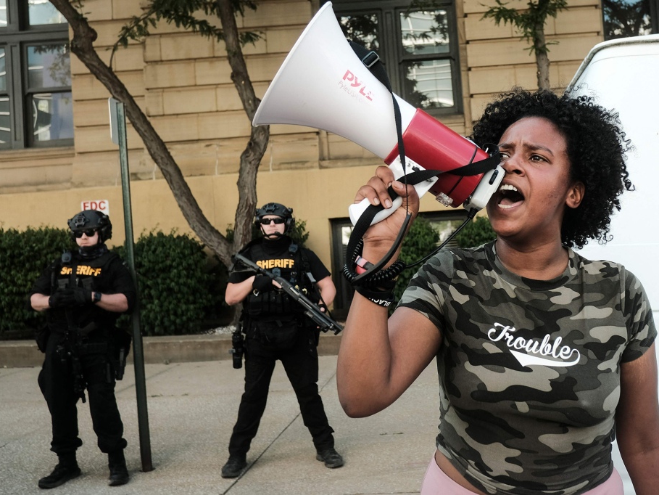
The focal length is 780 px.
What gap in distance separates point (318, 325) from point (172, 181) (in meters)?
5.54

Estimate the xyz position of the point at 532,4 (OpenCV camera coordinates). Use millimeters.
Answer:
(2341, -2797, 8921)

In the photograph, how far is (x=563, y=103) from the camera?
219cm

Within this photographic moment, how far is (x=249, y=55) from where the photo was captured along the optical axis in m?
11.5

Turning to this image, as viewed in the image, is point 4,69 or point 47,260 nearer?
point 47,260

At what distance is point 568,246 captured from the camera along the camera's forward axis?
2.28 meters

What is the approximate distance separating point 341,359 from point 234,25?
28.8 ft

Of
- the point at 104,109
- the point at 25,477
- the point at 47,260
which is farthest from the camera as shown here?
the point at 104,109

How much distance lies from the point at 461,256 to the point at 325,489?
10.5 ft

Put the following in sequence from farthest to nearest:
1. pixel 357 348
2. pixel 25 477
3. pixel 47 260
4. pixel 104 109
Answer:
pixel 104 109, pixel 47 260, pixel 25 477, pixel 357 348

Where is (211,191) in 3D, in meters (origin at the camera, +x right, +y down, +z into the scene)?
(-1.73, -0.82, 11.44)

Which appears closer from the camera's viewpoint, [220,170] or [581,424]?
[581,424]

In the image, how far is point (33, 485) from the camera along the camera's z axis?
5.23m

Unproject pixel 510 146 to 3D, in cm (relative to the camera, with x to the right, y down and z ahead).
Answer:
(48, -27, 204)

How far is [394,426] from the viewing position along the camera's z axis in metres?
6.15

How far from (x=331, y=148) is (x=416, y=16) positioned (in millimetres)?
2544

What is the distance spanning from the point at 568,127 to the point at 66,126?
477 inches

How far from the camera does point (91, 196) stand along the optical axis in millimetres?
11734

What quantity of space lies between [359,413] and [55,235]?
31.3 feet

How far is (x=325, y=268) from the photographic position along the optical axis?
5.64 m

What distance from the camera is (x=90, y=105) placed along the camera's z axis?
40.0ft

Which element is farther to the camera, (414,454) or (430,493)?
(414,454)

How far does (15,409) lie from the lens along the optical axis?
7467mm
